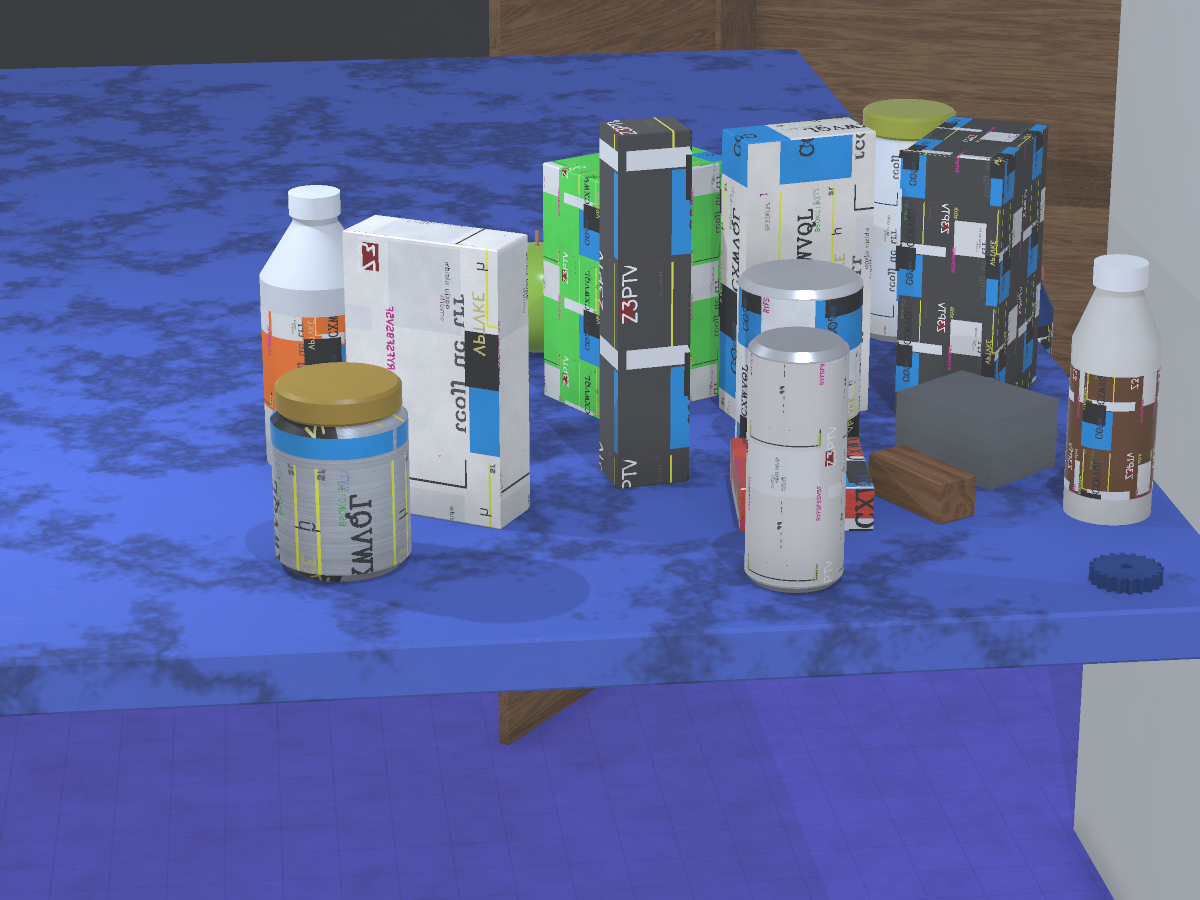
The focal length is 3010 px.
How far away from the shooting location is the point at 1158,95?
2.805m

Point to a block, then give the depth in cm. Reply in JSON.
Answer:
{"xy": [979, 426], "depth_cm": 174.0}

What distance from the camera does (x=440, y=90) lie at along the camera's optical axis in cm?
271.4

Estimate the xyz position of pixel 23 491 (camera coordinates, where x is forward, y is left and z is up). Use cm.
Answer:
(174.5, 33.4, -2.4)

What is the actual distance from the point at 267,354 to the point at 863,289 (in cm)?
37.0

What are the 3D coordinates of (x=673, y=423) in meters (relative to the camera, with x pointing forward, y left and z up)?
(1.744, -0.043, 0.015)

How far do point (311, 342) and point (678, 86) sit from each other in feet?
3.444

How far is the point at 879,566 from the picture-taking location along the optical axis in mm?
1634

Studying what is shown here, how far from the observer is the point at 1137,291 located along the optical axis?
65.37 inches

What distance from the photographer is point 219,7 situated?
180.08 inches

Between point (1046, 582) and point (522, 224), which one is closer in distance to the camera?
point (1046, 582)

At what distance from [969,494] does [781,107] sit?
1007 mm

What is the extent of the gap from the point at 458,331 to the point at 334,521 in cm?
13.5

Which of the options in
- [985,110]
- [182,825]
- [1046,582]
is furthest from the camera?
[985,110]

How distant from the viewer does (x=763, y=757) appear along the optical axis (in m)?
3.380

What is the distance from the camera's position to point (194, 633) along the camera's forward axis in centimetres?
154.9

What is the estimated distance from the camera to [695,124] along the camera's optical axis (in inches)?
102.00

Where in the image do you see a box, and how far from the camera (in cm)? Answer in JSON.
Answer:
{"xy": [448, 357], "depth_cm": 166.6}

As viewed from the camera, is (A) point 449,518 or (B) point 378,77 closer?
(A) point 449,518
